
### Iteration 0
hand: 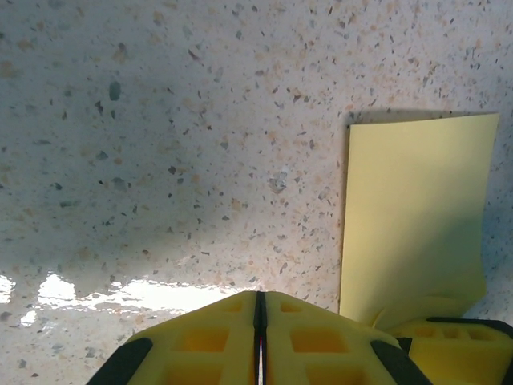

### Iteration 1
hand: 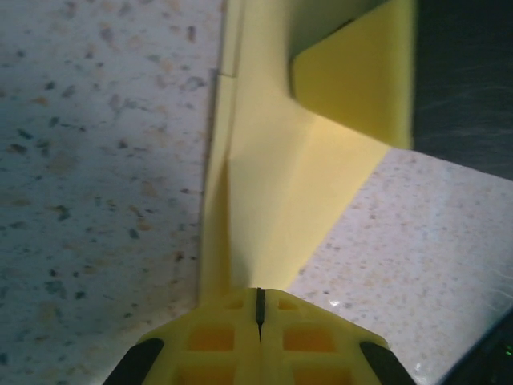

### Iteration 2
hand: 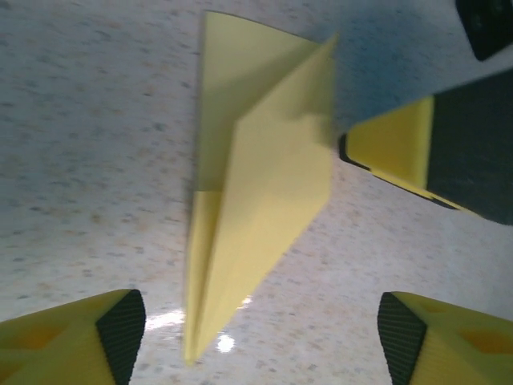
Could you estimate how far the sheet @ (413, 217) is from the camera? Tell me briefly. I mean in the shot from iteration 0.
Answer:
It's about 152 millimetres away.
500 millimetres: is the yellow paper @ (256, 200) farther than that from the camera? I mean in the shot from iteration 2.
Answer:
no
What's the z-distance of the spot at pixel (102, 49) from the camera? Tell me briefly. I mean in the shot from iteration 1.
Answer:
I'd estimate 67 millimetres.
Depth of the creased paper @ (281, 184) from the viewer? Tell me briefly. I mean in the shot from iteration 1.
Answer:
The camera is 106 millimetres from the creased paper @ (281, 184).
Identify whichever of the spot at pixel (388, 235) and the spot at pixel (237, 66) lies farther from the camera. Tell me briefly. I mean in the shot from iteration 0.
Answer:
Looks like the spot at pixel (388, 235).
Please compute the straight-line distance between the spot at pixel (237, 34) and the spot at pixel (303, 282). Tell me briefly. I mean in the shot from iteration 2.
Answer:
156 millimetres or so.
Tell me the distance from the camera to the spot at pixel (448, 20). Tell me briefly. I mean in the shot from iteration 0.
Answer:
Close to 132 millimetres.
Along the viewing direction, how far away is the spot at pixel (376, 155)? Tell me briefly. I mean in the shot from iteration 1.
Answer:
The camera is 135 millimetres from the spot at pixel (376, 155).
